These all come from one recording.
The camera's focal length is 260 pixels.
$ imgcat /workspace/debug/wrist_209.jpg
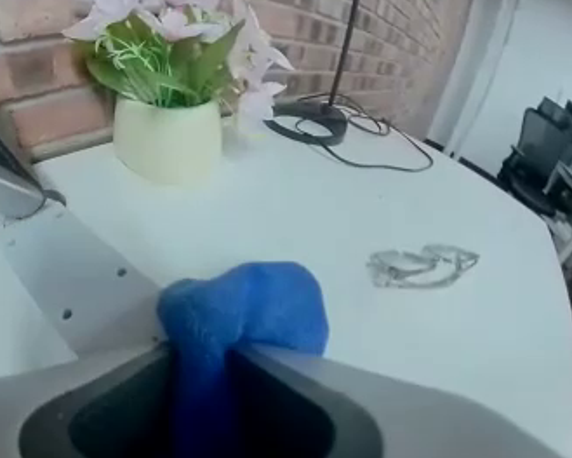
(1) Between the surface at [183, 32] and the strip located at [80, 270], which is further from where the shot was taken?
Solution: The surface at [183, 32].
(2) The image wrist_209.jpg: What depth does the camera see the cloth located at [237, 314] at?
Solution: Around 0.106 m.
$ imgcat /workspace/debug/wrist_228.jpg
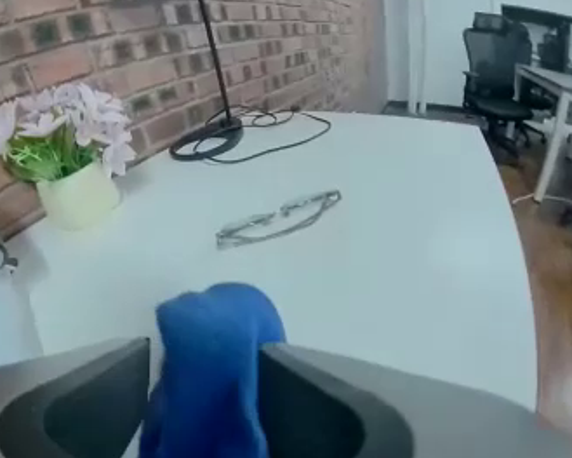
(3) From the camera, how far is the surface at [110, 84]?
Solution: Around 0.365 m.
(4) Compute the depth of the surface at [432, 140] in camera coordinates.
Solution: Around 0.447 m.
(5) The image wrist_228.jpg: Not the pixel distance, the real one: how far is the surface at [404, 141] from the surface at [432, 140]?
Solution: Around 0.055 m.
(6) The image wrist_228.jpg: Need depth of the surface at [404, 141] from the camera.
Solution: Around 0.446 m.
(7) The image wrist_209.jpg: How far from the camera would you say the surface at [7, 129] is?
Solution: Around 0.159 m.
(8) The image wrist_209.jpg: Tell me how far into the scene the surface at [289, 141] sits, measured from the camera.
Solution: Around 0.394 m.
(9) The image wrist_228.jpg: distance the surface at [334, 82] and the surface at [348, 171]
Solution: Around 1.312 m.
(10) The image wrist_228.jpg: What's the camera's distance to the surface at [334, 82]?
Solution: Around 1.420 m.
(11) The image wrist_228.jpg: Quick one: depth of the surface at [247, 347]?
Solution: Around 0.100 m.
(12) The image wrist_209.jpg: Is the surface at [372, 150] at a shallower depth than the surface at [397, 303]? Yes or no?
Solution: No.
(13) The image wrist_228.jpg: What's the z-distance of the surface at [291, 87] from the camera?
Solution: Around 0.981 m.
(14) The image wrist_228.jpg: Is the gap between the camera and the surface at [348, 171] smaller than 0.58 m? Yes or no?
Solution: Yes.
